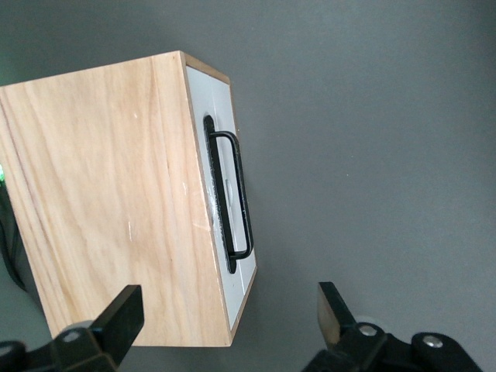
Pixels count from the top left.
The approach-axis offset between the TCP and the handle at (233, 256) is twenty-two centimetres.
